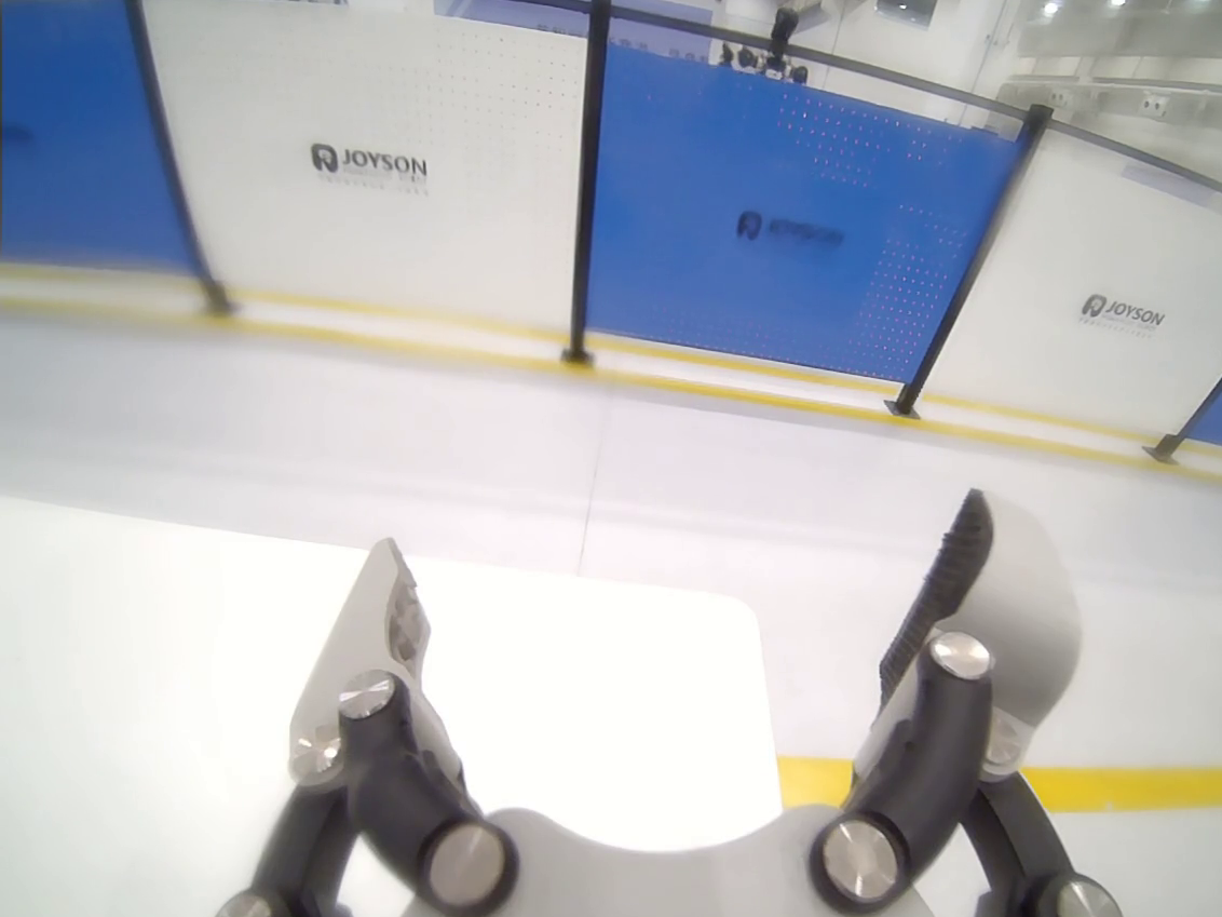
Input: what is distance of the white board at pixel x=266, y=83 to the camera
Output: 60.1 inches.
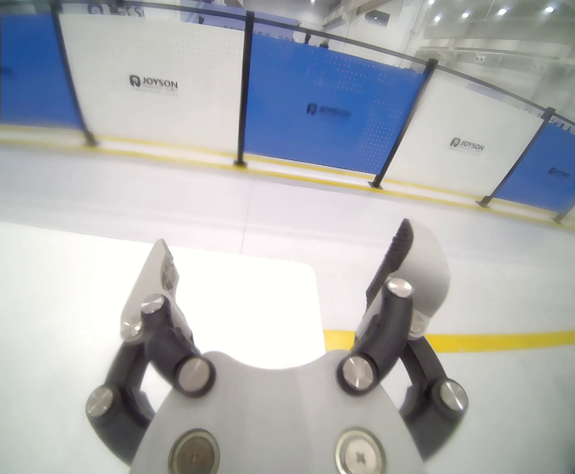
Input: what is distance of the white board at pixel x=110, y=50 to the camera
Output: 60.1 inches.
